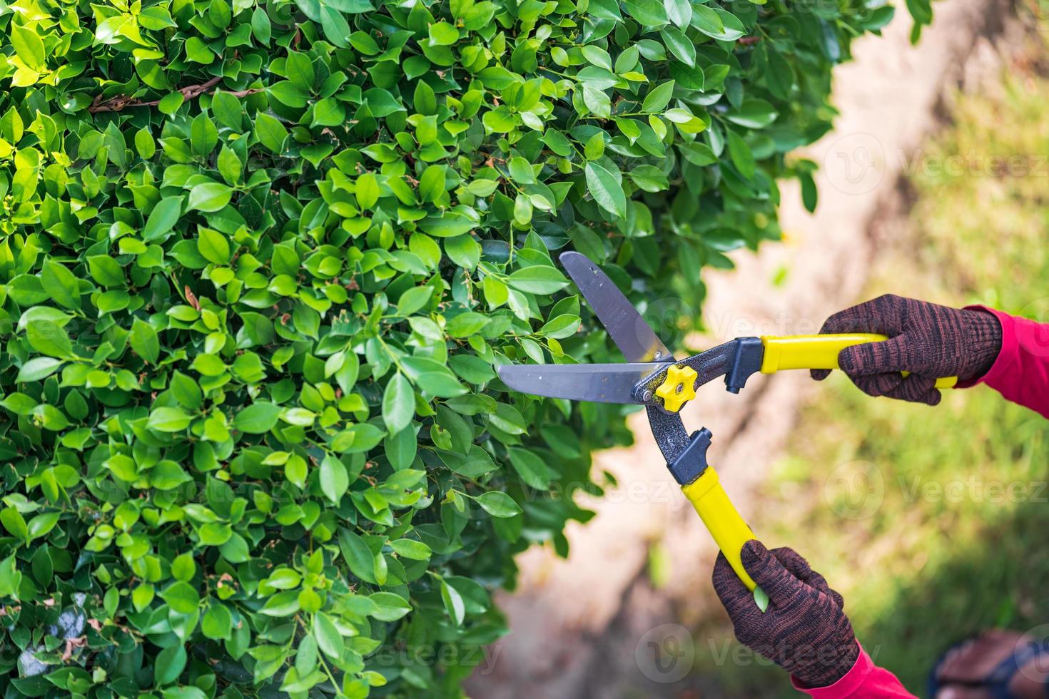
depth from camera for the brown branch seen at (152, 103)
Roughly is fine.
around 0.98 m
Figure out the length of the brown branch seen at (152, 103). Roughly is fine.
around 0.13 m
How much is the width of the yellow handle grip seen at (821, 353)? Roughly is fine.
around 0.03 m
What's the depth to the hedge shears? Roughly is fine.
around 1.05 m
Quick check: width of the brown knit glove seen at (915, 346)? Roughly is fine.
around 0.09 m
What's the physical length of the yellow handle grip seen at (821, 353)? Roughly is fine.
around 0.17 m
